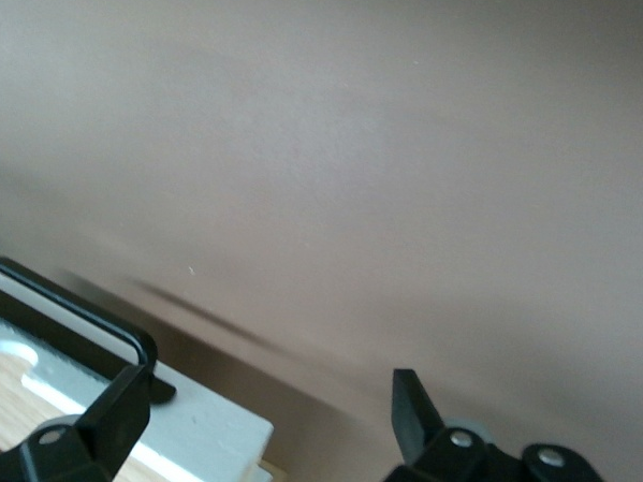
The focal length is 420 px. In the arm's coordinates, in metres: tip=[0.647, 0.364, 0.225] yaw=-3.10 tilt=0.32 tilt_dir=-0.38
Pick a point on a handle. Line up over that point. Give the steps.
Handle: pixel (64, 301)
Where the gripper would land: (359, 294)
Error right in the picture: about -0.182 m
Error up in the picture: about 0.012 m
Picture right, in the arm's axes = (cos(yaw), sin(yaw)) = (cos(-3.10), sin(-3.10)) = (-0.999, -0.042)
Picture up, in the arm's axes = (-sin(yaw), cos(yaw)) = (0.042, -0.999)
Move = error right * picture right + error up * picture up = -0.182 * (-0.999, -0.042) + 0.012 * (0.042, -0.999) = (0.182, -0.004) m
Target = tip + move = (0.647, 0.364) + (0.182, -0.004) = (0.829, 0.360) m
Length of the move = sqrt(0.182^2 + (-0.004)^2) = 0.182 m
Lined up already (within 0.02 m)? 0.182 >= 0.02, so no
